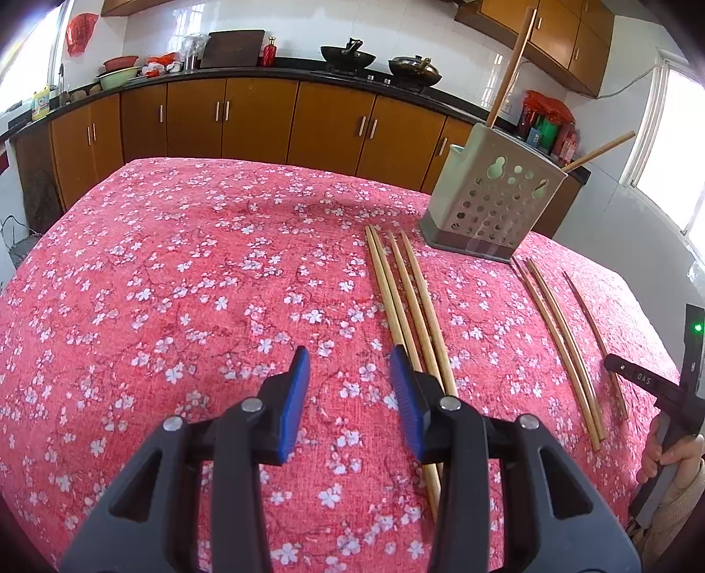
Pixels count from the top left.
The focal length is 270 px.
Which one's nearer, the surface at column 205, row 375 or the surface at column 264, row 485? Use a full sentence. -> Of the surface at column 205, row 375 and the surface at column 264, row 485, the one in front from the camera's view is the surface at column 264, row 485.
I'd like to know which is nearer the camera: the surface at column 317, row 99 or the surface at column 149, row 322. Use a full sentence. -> Comparing the surface at column 317, row 99 with the surface at column 149, row 322, the nearer to the camera is the surface at column 149, row 322.
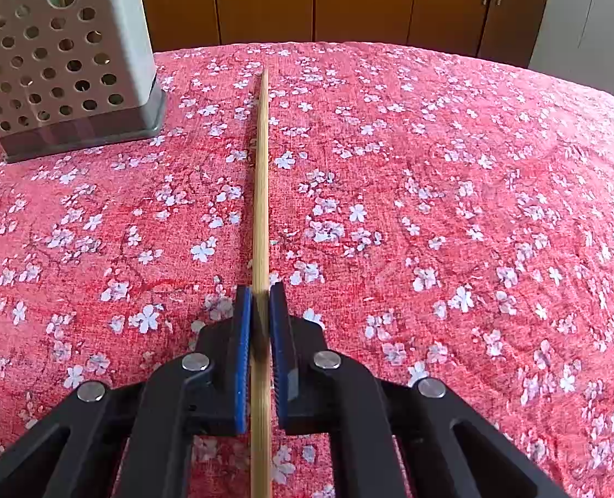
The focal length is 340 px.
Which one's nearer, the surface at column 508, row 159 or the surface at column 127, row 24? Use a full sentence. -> Of the surface at column 508, row 159 and the surface at column 127, row 24, the one in front from the camera's view is the surface at column 127, row 24.
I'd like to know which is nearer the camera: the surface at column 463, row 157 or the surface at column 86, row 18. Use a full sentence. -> Comparing the surface at column 463, row 157 with the surface at column 86, row 18, the nearer to the camera is the surface at column 86, row 18.
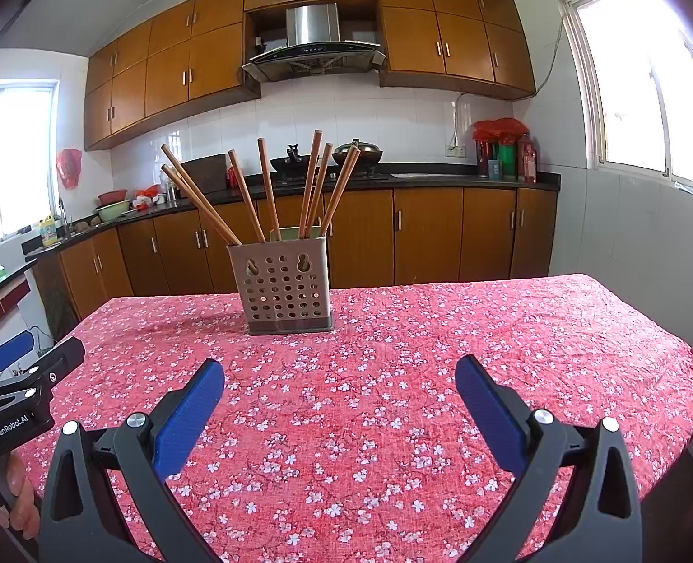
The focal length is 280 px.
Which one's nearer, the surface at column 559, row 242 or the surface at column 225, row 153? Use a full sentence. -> Of the surface at column 559, row 242 and the surface at column 225, row 153, the one in front from the camera's view is the surface at column 559, row 242.
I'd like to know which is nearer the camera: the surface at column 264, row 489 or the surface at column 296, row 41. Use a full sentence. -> Comparing the surface at column 264, row 489 with the surface at column 296, row 41, the nearer to the camera is the surface at column 264, row 489.
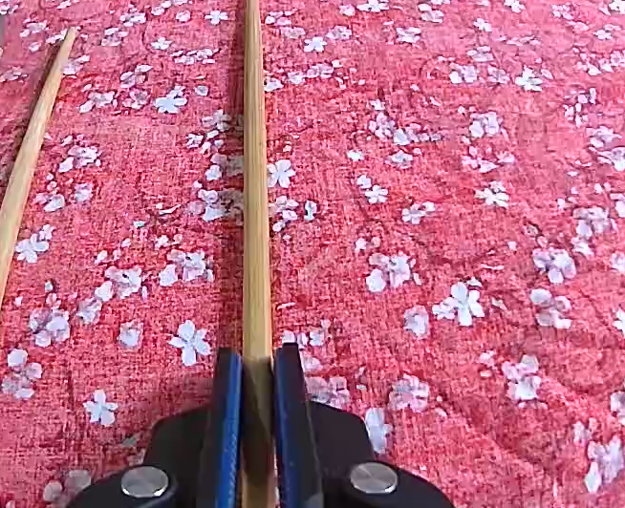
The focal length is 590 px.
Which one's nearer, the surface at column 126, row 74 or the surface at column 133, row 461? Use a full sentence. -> Of the surface at column 126, row 74 and the surface at column 133, row 461, the one in front from the camera's view is the surface at column 133, row 461.
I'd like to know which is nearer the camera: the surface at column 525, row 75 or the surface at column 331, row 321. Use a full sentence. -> Comparing the surface at column 525, row 75 with the surface at column 331, row 321, the nearer to the camera is the surface at column 331, row 321.
